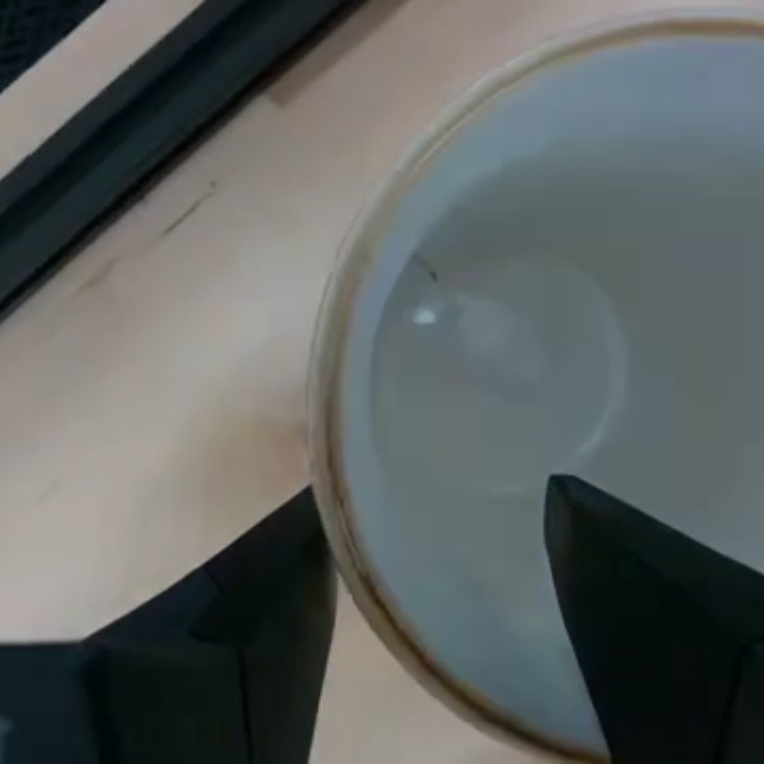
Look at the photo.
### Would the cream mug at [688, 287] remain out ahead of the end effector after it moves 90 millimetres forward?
no

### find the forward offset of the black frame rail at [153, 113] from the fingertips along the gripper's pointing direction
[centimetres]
~9.1 centimetres

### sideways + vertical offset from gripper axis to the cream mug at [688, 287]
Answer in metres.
0.053 metres right / 0.027 metres up

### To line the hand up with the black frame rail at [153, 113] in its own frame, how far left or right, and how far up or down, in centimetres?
6.7 centimetres left / 6.2 centimetres up

